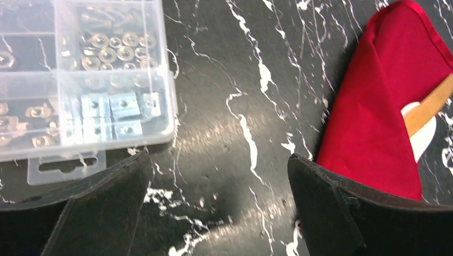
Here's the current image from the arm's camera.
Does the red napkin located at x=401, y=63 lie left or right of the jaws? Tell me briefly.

Right!

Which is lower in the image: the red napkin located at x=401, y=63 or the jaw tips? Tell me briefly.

The jaw tips are lower in the image.

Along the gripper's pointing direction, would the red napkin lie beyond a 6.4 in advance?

no

